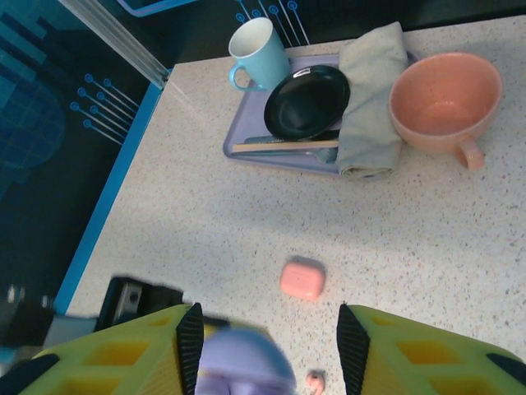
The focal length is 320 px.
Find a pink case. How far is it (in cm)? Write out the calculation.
Location: (302, 280)
Edges: (282, 275), (322, 287)
Apparent span = √((322 − 282)² + (287 − 275)²) = 42 px
Actual span ≈ 5.6 cm
Distance = focal length × actual span ÷ apparent span = 320 × 5.6 ÷ 42 = 42.7 cm
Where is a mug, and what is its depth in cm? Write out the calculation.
Location: (255, 45)
Edges: (231, 54), (284, 53)
Apparent span = √((284 − 231)² + (54 − 53)²) = 53 px
Actual span ≈ 9.1 cm
Distance = focal length × actual span ÷ apparent span = 320 × 9.1 ÷ 53 = 54.9 cm
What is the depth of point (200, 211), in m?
0.58
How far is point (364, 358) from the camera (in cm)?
6.9
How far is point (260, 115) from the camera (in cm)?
59.2
